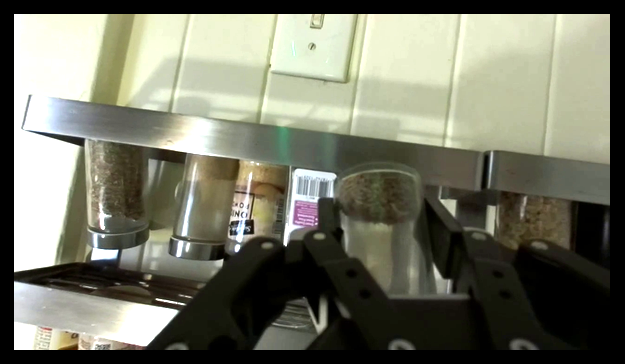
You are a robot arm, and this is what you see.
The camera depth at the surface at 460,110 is 29.8 cm.
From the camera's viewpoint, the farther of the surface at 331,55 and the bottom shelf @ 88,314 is the surface at 331,55.
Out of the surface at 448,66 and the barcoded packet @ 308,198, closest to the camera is the barcoded packet @ 308,198.
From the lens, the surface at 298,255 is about 12.1 cm away.
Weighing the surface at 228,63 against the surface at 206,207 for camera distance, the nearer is the surface at 206,207.
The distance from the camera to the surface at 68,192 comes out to 29.2 cm.
